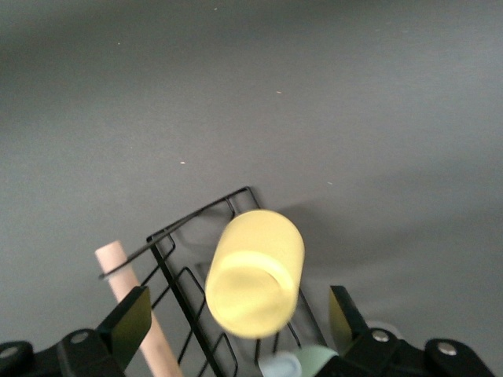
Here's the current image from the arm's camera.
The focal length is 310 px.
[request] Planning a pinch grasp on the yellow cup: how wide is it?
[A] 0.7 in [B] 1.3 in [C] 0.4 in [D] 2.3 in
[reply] [D]
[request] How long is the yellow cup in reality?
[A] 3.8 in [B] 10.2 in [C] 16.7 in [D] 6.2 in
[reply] [A]
